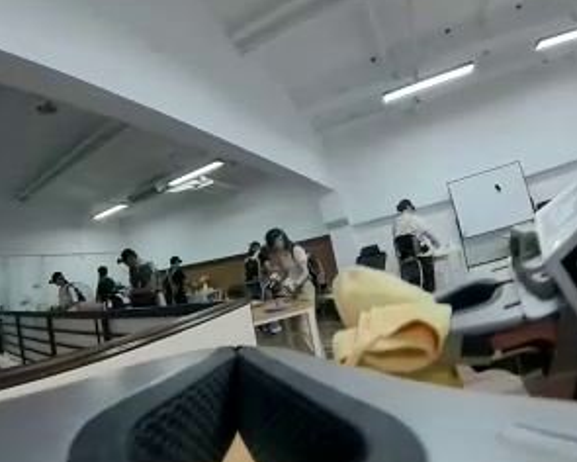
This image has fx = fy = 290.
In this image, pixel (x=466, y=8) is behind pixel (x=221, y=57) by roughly 0.6 metres.
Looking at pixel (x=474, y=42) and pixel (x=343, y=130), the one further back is pixel (x=343, y=130).
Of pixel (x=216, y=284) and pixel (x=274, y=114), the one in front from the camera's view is pixel (x=274, y=114).
